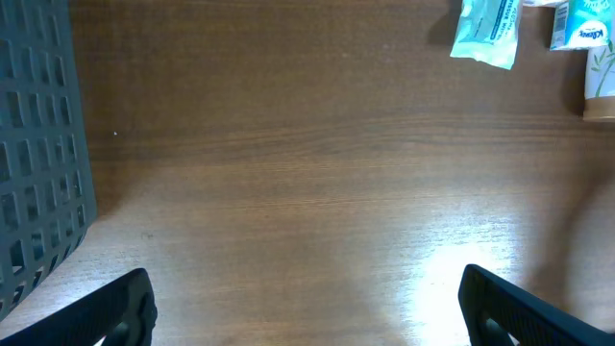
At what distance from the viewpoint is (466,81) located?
38.5cm

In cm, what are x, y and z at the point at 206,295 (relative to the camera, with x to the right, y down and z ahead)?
(-13.3, 15.8, 40.3)

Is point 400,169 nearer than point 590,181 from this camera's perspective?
Yes

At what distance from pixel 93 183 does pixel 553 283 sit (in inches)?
25.01

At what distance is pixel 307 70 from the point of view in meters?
0.365

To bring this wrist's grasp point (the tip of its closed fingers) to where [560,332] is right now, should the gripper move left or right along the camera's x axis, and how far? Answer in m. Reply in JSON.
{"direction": "right", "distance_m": 0.049}

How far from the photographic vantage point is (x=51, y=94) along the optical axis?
11.34 inches

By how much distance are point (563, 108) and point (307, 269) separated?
0.396 meters

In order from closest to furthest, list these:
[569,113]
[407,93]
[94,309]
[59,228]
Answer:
[94,309]
[59,228]
[407,93]
[569,113]

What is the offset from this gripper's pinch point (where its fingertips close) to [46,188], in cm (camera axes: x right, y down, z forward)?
(-23.0, -2.0, 17.7)

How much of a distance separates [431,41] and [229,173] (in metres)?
0.291

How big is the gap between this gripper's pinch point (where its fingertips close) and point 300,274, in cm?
33.0

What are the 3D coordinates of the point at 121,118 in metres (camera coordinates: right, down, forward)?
(-0.214, -0.063, 0.354)

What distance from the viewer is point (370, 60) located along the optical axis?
1.211 feet

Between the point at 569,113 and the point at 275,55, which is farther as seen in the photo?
the point at 569,113

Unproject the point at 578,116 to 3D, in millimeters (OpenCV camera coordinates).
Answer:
(357, -75, 408)

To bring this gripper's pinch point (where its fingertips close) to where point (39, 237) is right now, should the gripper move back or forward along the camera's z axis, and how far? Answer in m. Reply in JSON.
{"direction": "forward", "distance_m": 0.166}

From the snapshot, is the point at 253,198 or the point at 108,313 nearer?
the point at 108,313

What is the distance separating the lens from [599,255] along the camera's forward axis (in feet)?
1.476

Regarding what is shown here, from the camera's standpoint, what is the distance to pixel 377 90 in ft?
1.234

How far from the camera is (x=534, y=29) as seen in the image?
0.381 meters

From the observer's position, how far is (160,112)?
0.357 metres

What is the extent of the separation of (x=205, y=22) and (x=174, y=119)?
0.374 feet

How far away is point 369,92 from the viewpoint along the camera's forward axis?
37.6cm

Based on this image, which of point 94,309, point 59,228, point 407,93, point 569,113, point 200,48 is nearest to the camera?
point 94,309

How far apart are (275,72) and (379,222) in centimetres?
22.8

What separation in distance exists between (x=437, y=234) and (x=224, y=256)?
0.927ft
